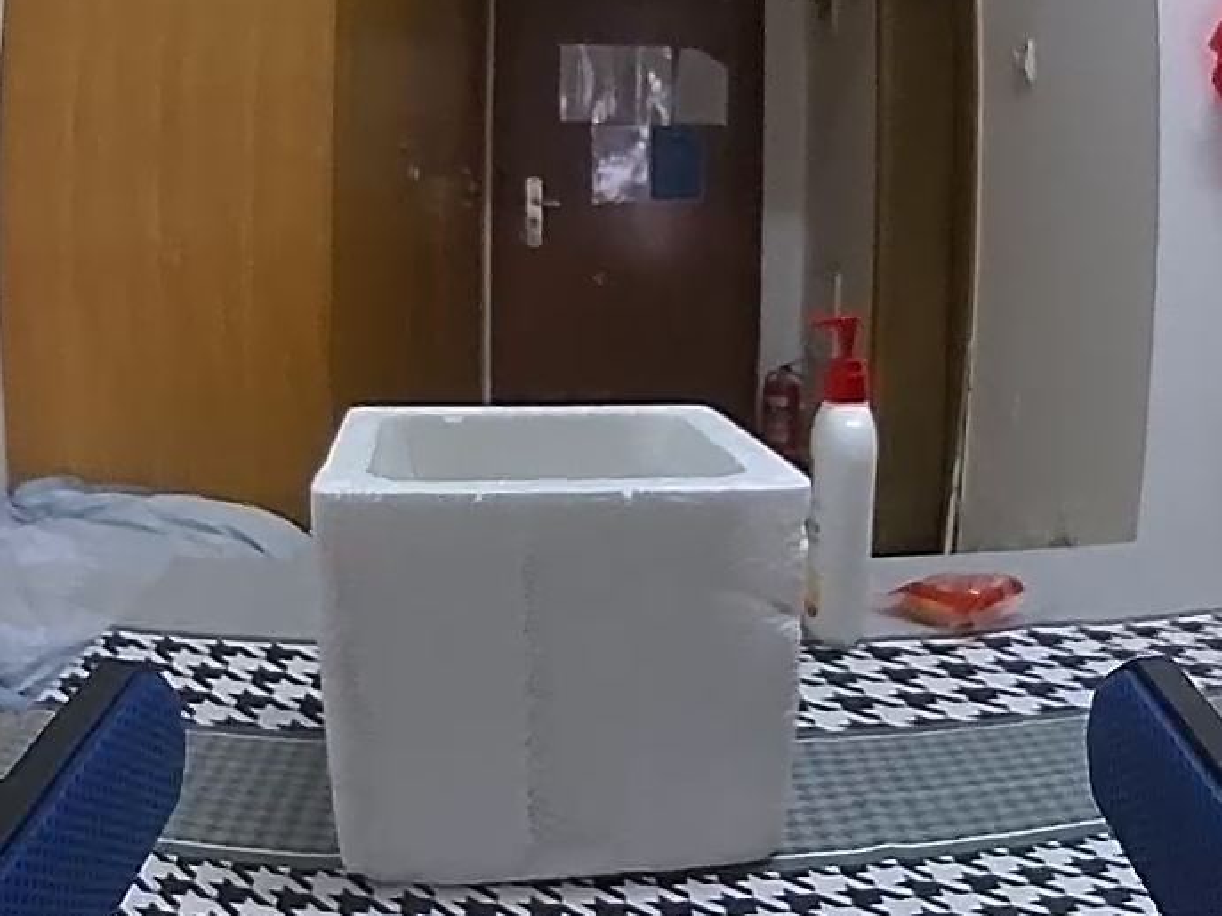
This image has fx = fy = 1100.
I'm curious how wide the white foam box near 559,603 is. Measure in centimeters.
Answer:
17.3 cm
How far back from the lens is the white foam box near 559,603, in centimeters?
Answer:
37.4 cm
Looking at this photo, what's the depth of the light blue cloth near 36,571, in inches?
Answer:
52.2 in
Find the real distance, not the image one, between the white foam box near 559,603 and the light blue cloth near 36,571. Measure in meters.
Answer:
1.260 m
